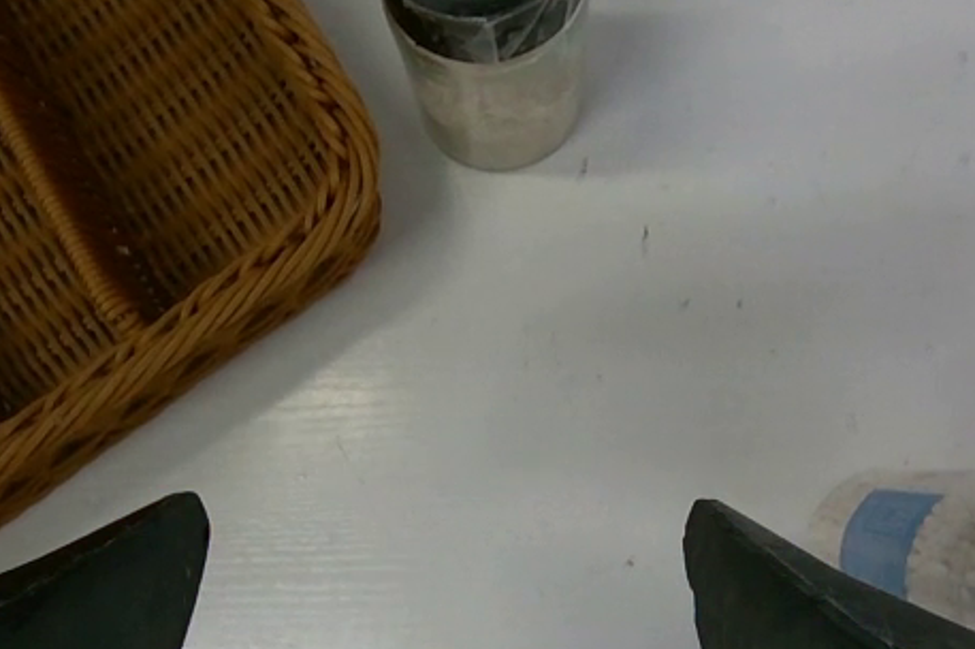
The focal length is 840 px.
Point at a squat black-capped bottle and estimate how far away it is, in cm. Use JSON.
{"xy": [487, 33], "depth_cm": 22.8}
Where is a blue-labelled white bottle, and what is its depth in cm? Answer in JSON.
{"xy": [967, 534], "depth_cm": 19.3}
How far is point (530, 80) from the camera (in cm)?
26.1
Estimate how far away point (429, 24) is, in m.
0.230
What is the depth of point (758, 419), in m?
0.311
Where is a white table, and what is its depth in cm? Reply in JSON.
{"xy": [626, 331], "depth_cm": 31.8}
